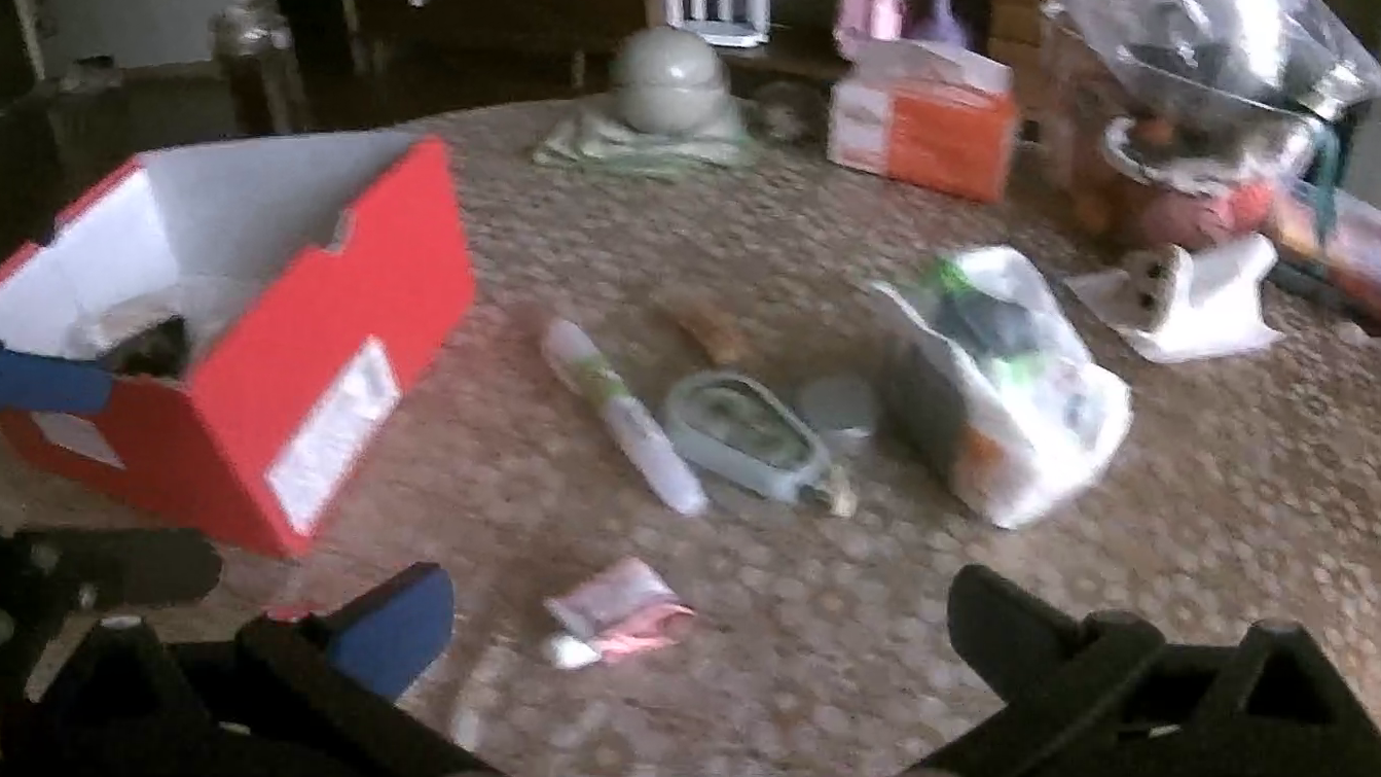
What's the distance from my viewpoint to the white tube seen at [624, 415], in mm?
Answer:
Estimated at 345 millimetres.
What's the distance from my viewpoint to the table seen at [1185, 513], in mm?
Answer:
Estimated at 308 millimetres.
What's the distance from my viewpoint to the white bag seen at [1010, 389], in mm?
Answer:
Estimated at 281 millimetres.
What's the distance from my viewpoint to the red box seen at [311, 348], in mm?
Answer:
Estimated at 301 millimetres.
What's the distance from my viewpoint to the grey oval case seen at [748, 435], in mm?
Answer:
Estimated at 338 millimetres.
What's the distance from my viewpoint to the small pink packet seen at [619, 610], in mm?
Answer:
Estimated at 261 millimetres.
